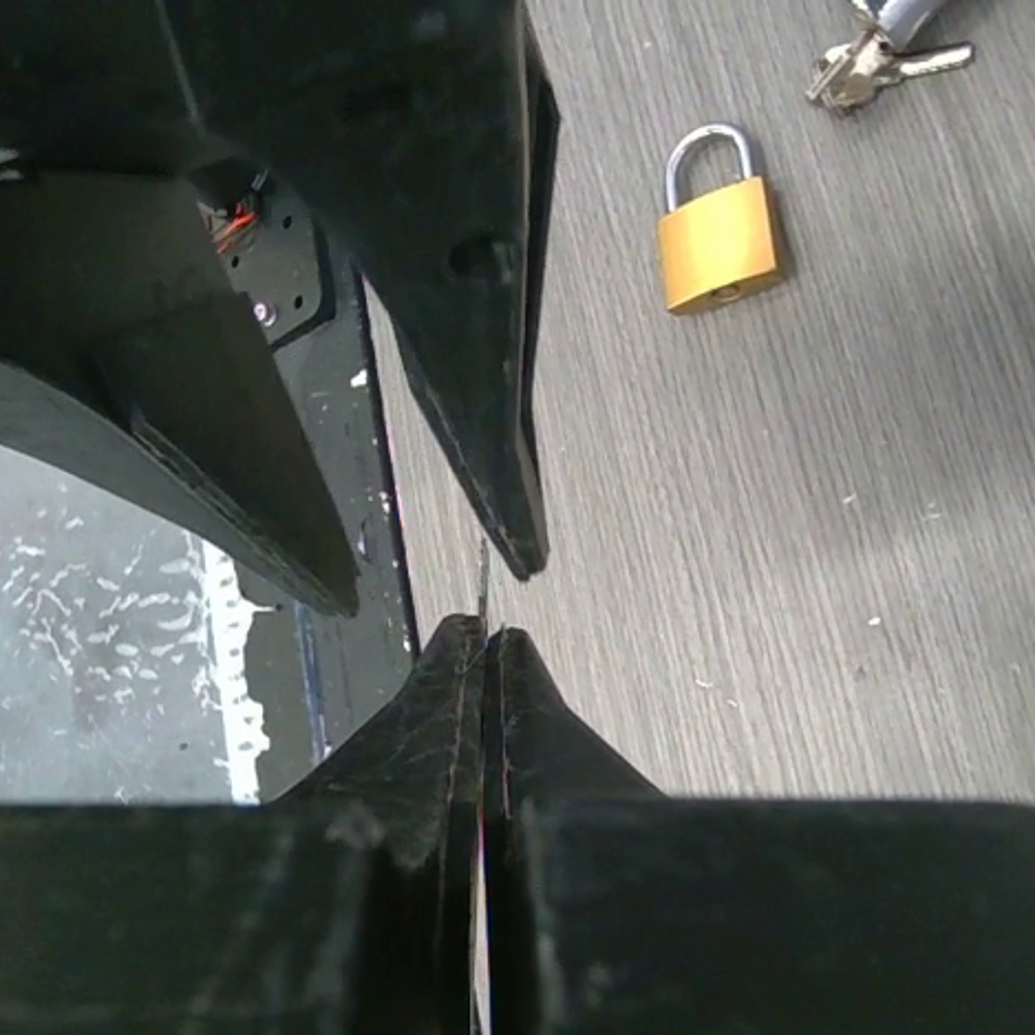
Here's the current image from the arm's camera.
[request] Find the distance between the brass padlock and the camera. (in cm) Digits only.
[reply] 28.5
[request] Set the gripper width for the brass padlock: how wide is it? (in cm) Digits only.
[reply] 3.4
